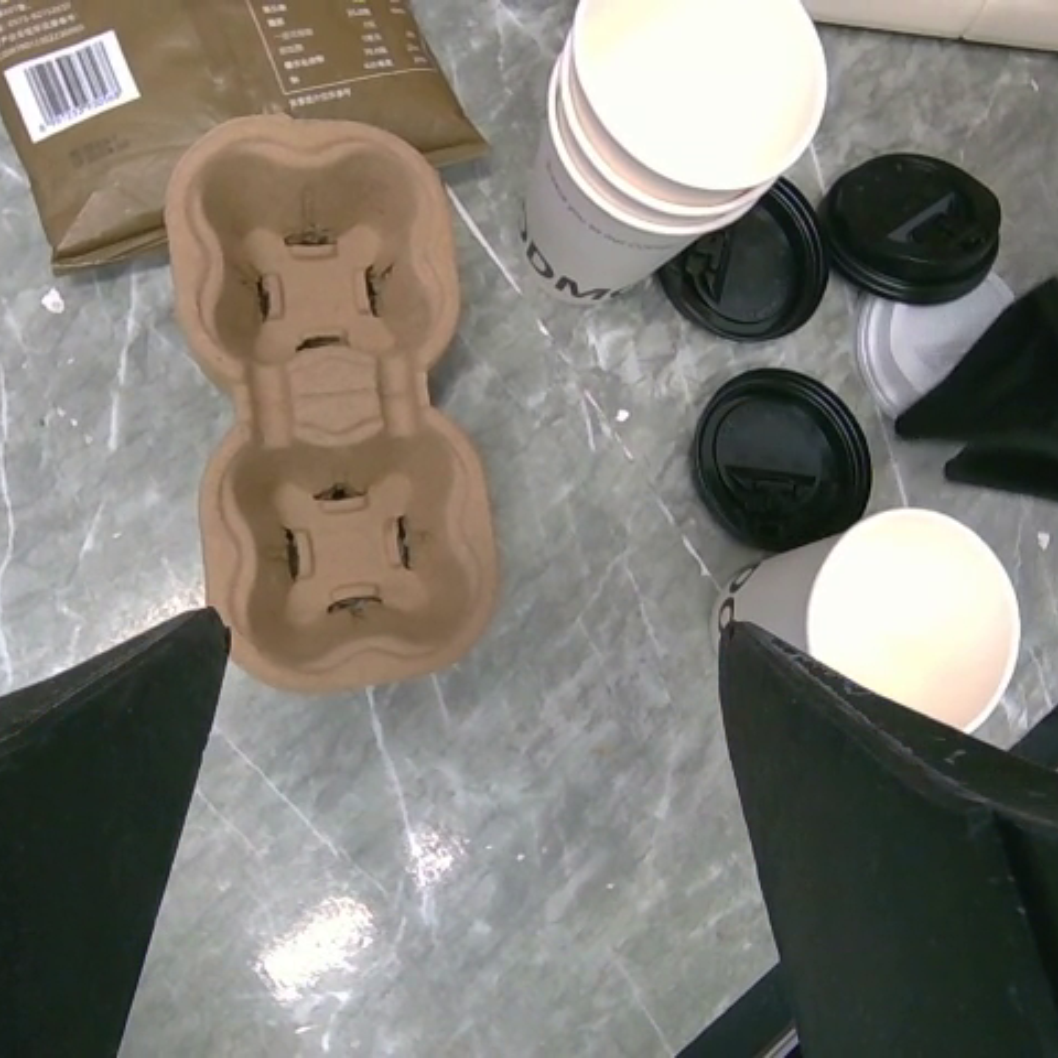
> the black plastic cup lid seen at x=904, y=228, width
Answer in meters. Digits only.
0.084
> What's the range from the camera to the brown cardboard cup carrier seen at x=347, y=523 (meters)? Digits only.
0.354
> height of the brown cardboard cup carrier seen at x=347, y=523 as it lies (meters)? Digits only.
0.070
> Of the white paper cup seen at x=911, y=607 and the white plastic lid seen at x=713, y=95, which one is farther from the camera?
white paper cup
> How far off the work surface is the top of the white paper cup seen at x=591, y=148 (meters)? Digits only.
0.134
